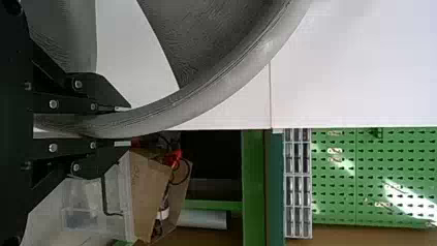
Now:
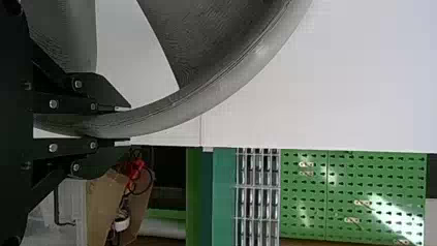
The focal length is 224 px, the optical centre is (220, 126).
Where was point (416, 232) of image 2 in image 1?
out of view
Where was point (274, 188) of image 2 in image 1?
[305, 175]
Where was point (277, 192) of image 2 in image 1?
[308, 179]
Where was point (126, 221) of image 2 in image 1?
[166, 211]
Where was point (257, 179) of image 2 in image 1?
[289, 166]
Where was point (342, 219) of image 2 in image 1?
[372, 204]
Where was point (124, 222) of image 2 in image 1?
[164, 212]
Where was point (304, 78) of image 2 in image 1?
[375, 57]
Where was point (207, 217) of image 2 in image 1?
[279, 198]
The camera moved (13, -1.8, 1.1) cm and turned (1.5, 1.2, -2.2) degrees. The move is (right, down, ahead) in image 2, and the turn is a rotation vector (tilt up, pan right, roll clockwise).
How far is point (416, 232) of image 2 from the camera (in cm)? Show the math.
Match in image 1: out of view, so can't triangulate
Estimated depth ≈ 118.1 cm
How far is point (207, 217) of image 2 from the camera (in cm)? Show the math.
Match in image 1: (279, 198)
Lens distortion: small
With the camera's turn undone = (279, 198) rotated by (-1.5, -1.2, 2.2) degrees = (272, 206)
Shift in x = 272 - 207 = 65 px
Pixels from centre = 272 - 220 = 52 px
Depth = (focal length * move right - pixels from centre * move ahead) / shift = (224 * 13 - 52 * 1.1) / 65 = (2912 - 57.2) / 65 = 2854.8 / 65 = 43.9 cm
